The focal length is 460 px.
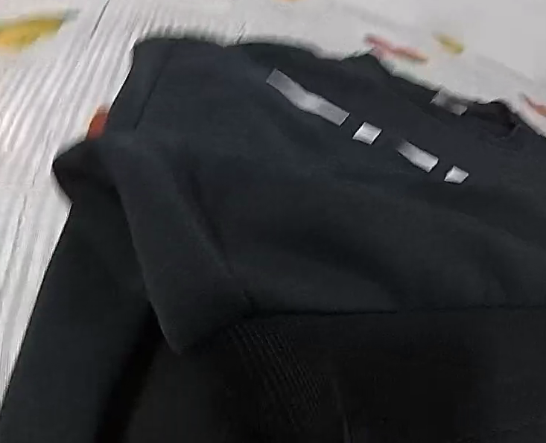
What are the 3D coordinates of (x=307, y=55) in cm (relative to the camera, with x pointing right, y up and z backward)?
(2.4, 13.0, -34.1)

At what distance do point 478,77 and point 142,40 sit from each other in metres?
0.442

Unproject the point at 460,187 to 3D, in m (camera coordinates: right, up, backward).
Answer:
(0.119, 0.025, -0.278)

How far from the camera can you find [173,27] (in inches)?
14.43

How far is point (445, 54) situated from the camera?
55.2 cm

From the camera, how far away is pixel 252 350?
116 millimetres

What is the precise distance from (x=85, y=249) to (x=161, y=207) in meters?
0.037

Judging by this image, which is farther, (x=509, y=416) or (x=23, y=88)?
(x=23, y=88)

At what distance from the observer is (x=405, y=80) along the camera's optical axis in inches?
15.72

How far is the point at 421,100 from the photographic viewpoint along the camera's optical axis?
0.382 metres

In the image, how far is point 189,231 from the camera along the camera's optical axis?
0.128 meters

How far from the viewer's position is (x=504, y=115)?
431 millimetres

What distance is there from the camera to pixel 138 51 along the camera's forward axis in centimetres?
27.2

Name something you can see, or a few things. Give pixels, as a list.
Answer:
- black long-sleeved sweatshirt (393,251)

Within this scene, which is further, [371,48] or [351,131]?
[371,48]

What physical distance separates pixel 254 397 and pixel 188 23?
0.357m

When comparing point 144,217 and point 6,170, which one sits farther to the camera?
point 6,170
